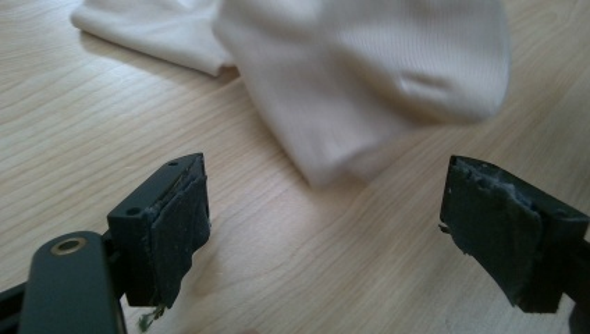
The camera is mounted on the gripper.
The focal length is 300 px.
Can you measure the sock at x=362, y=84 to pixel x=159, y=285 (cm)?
9
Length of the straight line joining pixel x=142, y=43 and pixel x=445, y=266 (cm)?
17
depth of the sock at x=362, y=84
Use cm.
11
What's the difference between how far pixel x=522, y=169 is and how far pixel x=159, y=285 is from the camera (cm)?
8
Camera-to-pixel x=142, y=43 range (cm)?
15
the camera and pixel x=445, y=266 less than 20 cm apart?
yep
